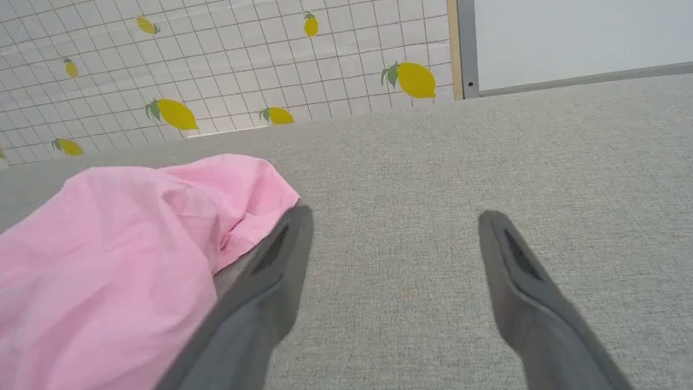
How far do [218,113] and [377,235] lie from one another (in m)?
0.865

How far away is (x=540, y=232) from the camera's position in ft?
0.794

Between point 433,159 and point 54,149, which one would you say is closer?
point 433,159

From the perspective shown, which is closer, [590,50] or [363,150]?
[363,150]

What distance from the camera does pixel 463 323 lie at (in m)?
0.209

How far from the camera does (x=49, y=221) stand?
0.269 meters

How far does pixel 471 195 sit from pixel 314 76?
0.733 metres

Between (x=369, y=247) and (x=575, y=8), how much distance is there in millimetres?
975

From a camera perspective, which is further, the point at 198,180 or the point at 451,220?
the point at 198,180

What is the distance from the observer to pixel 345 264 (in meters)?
0.258

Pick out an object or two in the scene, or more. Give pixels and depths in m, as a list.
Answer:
- garment (90,285): 0.213 m

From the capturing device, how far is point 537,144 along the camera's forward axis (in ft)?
1.050

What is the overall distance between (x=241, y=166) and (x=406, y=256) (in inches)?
6.00

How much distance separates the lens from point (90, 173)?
11.37 inches

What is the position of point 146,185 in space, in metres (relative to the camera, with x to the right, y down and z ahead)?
(-0.122, -0.006, 0.268)

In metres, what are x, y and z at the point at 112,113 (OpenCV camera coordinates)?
(-0.579, -0.201, 1.081)

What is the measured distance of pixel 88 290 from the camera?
21.0cm

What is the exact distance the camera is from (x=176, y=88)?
3.330ft
